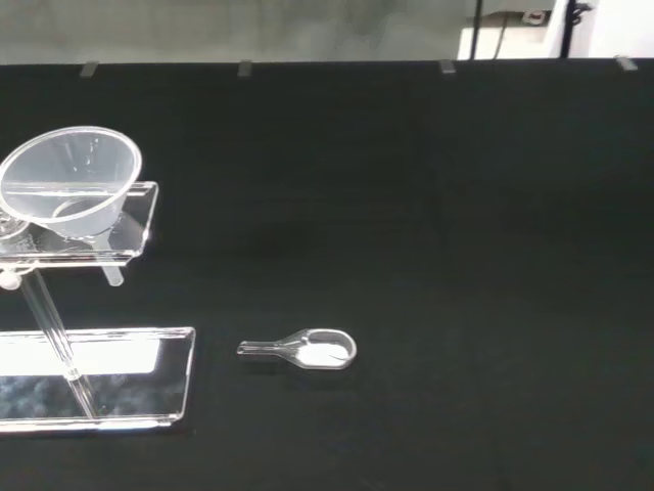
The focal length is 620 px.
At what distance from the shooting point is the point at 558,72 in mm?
970

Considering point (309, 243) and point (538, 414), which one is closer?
point (538, 414)

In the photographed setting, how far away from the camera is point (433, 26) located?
135.4 cm

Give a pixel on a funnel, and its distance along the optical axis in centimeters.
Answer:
(74, 179), 43.7 centimeters

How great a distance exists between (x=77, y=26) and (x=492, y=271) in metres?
1.038

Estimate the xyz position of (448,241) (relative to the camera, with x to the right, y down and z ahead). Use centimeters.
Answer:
(12.9, -0.5, 68.4)

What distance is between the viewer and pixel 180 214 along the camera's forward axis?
0.708 m

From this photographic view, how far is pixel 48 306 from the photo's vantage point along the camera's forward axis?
48.5 centimetres

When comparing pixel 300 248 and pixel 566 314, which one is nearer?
pixel 566 314

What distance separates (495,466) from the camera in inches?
19.53

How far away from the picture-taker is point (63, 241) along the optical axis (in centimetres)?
40.9

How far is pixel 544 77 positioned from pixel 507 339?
1.739 feet

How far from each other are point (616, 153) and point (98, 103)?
2.289 feet

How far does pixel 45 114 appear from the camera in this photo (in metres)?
0.851

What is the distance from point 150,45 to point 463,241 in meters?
0.911

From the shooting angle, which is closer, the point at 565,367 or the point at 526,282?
the point at 565,367

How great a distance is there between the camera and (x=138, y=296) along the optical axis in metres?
0.618

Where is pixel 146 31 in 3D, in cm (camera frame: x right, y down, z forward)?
(-37.5, -44.0, 128.7)
